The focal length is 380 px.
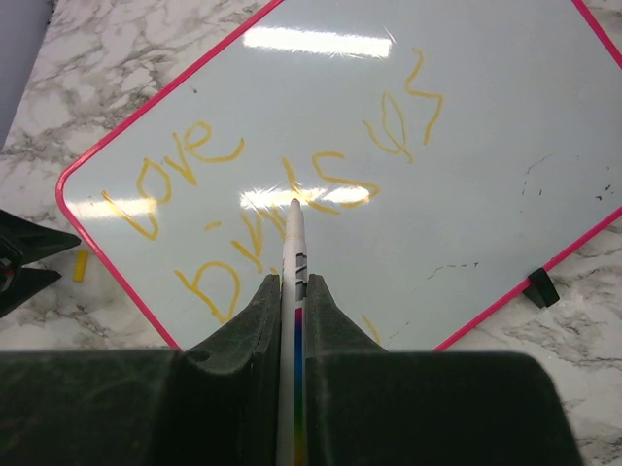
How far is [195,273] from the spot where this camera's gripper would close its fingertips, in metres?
0.177

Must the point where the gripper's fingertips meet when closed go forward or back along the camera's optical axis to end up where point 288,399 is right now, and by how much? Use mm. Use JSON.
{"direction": "back", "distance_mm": 50}

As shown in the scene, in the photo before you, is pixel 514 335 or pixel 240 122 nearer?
pixel 240 122

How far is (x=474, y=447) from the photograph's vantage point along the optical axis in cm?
3.0

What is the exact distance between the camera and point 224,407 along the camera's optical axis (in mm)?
51

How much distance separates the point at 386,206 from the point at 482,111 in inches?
4.13

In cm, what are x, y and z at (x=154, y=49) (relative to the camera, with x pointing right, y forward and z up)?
(-25.3, 59.8, 29.4)

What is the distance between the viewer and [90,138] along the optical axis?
1.909 feet

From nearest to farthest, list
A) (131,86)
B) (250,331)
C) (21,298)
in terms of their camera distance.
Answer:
(250,331) < (21,298) < (131,86)

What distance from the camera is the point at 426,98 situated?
0.294 meters

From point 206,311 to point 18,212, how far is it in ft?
1.561

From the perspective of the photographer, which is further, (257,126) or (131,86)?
(131,86)

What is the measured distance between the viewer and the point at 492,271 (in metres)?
0.302

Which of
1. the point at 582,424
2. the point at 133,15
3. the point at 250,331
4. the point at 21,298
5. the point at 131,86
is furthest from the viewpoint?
the point at 133,15

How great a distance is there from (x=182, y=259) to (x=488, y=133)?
260 millimetres

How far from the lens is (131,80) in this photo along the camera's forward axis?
0.593 metres

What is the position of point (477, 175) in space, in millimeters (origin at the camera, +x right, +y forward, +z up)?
(128, 297, 47)

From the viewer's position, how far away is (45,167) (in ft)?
1.958

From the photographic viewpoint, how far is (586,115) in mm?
294

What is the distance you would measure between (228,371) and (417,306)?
0.862 feet

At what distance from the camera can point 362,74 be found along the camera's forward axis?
0.293 metres

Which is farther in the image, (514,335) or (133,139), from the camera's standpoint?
(514,335)

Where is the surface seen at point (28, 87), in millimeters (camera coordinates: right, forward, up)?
(-516, 683, 267)

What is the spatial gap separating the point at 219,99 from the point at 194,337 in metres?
0.189

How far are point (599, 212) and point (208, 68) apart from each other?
1.073 feet

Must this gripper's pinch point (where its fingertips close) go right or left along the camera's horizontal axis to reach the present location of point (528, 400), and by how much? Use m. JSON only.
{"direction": "right", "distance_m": 0.024}

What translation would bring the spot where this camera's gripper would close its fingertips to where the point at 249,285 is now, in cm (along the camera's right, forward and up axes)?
(-4.5, 15.4, -2.1)
